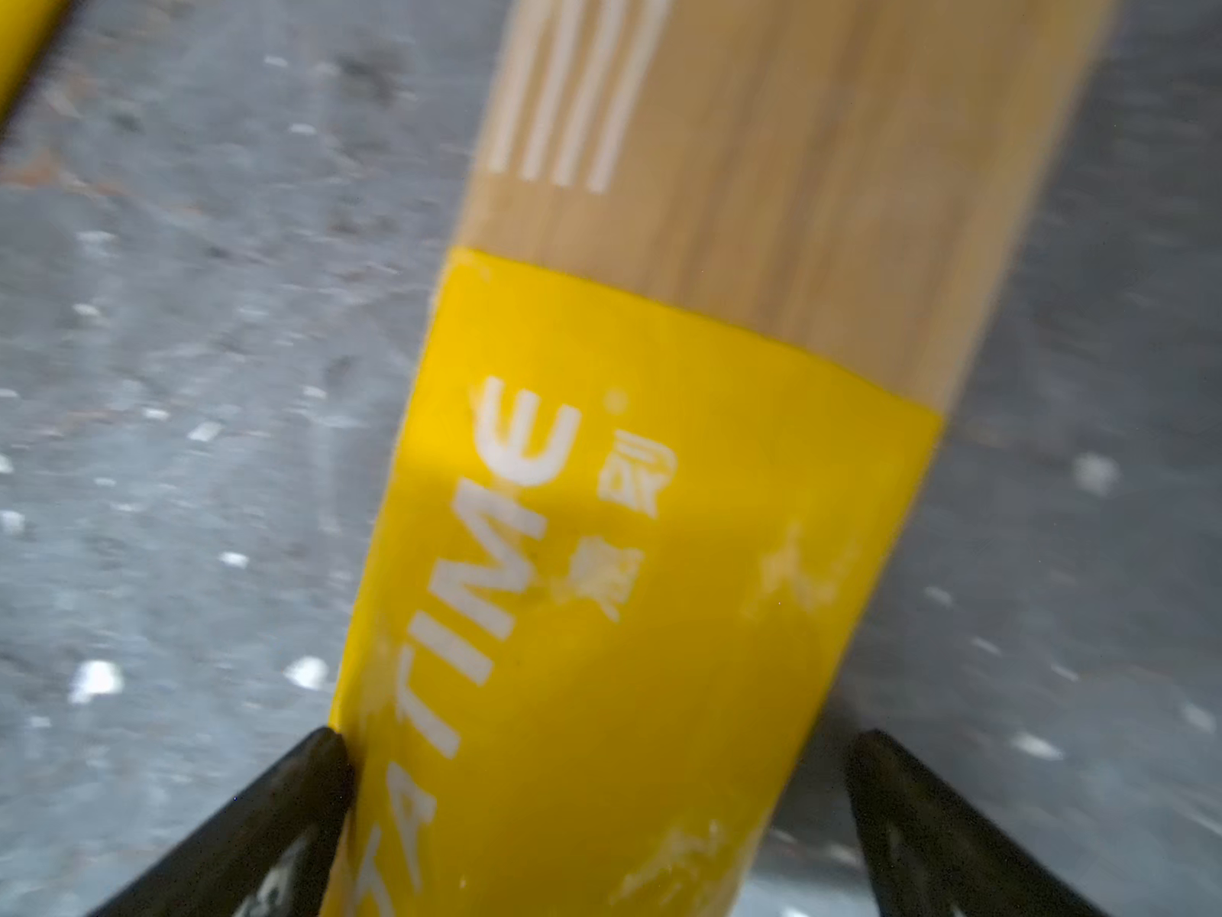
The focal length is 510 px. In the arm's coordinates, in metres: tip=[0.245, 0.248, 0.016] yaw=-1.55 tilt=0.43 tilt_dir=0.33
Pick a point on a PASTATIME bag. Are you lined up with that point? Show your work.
PASTATIME bag: at (617, 594)
Spot straight below the gripper: (599, 751)
Gap right in the image ≈ 0.006 m
Gap up in the image ≈ 0.035 m
Image right, in the arm's axes = (cos(yaw), sin(yaw)) = (cos(-1.55), sin(-1.55)) = (0.021, -1.000)
Image up, in the arm's axes = (-sin(yaw), cos(yaw)) = (1.000, 0.021)
Move = gap right × image right + gap up × image up = 0.006 × (0.021, -1.000) + 0.035 × (1.000, 0.021) = (0.035, -0.005) m
Target = tip + move = (0.245, 0.248) + (0.035, -0.005) = (0.280, 0.243) m
Distance to move = √(0.035² + (-0.005)²) = 0.035 m
Lined up (within 0.02 m)? 0.035 ≥ 0.02, so no
